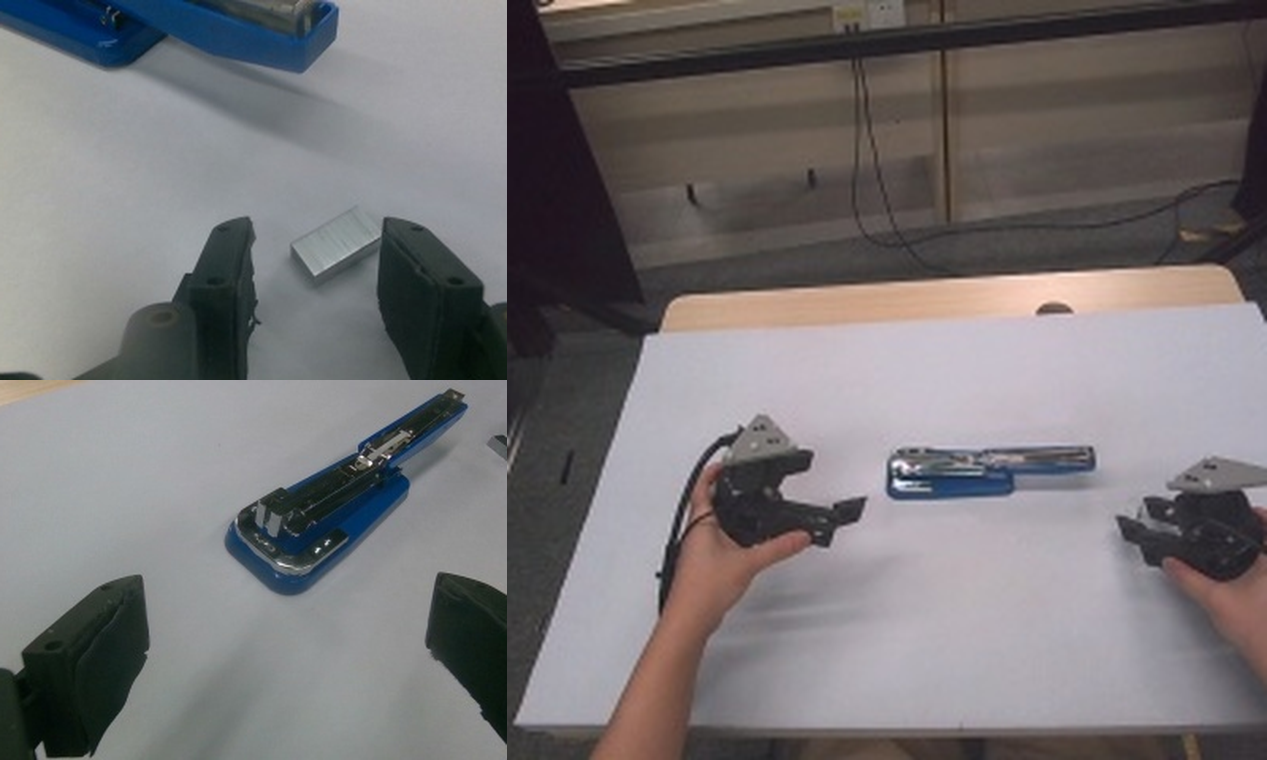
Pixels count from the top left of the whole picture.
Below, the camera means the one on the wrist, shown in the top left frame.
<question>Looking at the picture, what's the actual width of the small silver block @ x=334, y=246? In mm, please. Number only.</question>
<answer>14</answer>
